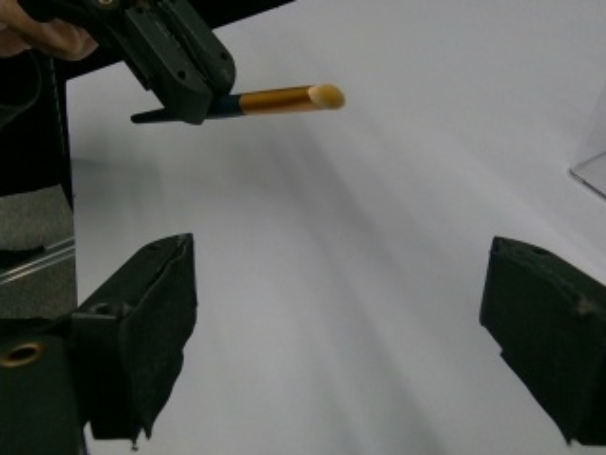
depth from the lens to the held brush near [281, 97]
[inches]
4.9 in

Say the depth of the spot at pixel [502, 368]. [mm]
187 mm

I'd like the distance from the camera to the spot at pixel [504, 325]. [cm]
9.0 cm

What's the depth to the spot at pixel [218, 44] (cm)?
15.5 cm

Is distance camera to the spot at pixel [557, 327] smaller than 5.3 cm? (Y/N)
N

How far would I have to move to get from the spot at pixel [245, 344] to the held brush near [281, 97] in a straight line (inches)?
5.5 in

